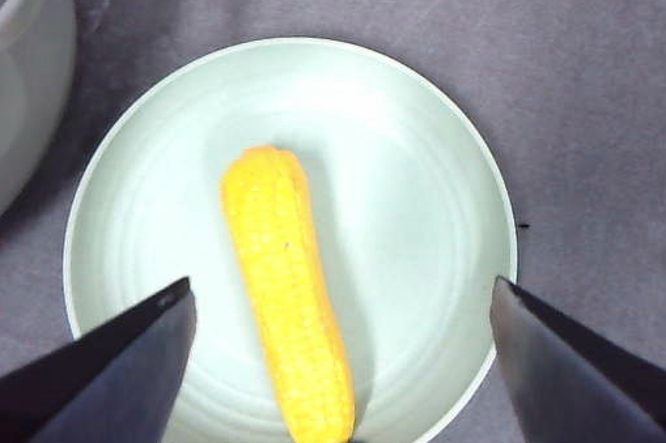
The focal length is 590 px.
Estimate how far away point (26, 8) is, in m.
0.188
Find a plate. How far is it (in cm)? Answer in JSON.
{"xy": [425, 195], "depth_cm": 28.9}
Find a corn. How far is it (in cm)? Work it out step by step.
Position in the image: (288, 299)
Edges: (251, 310), (328, 293)
Apparent size = √((328 - 251)² + (310 - 293)²) = 79 px
Actual size ≈ 3.3 cm
Distance from the camera = focal length × actual size / apparent size = 590 × 3.3 / 79 = 24.6 cm
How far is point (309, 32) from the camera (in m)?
0.319
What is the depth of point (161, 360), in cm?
10.9
